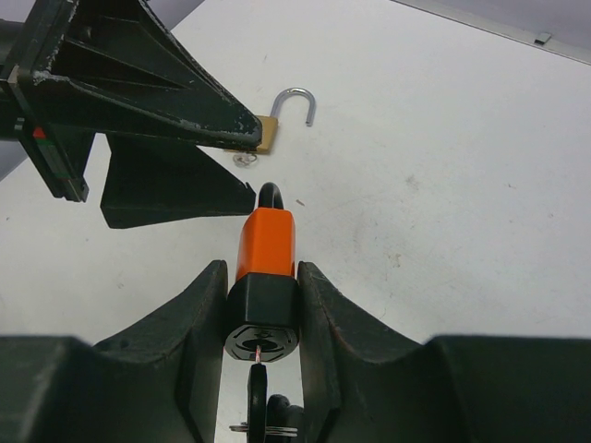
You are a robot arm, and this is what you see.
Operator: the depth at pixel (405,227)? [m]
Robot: ~0.442 m
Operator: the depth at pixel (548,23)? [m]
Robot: ~0.528 m
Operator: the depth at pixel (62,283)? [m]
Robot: ~0.469 m
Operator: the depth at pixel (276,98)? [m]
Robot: ~0.554 m
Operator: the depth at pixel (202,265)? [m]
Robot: ~0.454 m
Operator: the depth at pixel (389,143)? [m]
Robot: ~0.494 m
